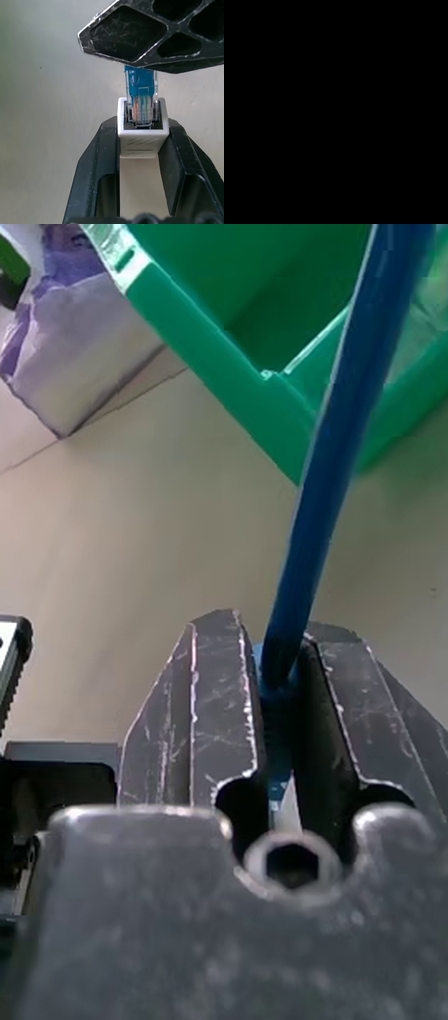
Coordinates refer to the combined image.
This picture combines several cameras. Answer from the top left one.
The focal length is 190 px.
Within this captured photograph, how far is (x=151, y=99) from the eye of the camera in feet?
0.234

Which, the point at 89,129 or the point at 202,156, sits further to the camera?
the point at 89,129

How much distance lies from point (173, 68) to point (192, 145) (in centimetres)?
3.0

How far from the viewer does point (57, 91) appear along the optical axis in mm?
113

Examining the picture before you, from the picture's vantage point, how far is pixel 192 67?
2.39 inches

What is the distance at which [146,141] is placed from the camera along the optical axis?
7.8 cm

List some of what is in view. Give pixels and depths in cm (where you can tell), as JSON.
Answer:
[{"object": "white coupler", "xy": [141, 140], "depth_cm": 7.7}, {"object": "blue cable", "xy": [140, 91]}]

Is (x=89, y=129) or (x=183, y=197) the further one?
(x=89, y=129)

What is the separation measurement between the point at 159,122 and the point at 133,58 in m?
0.030

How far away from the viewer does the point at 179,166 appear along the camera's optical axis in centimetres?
6.2

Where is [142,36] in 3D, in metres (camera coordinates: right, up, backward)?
(0.010, 0.024, -0.058)

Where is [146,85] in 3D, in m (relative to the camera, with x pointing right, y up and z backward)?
(0.013, 0.010, -0.069)

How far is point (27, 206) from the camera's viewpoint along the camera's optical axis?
9.6cm

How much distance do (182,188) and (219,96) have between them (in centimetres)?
8.1

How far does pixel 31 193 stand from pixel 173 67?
0.305 feet

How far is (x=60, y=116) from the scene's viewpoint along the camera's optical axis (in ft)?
0.358

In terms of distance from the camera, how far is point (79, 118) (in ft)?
0.358
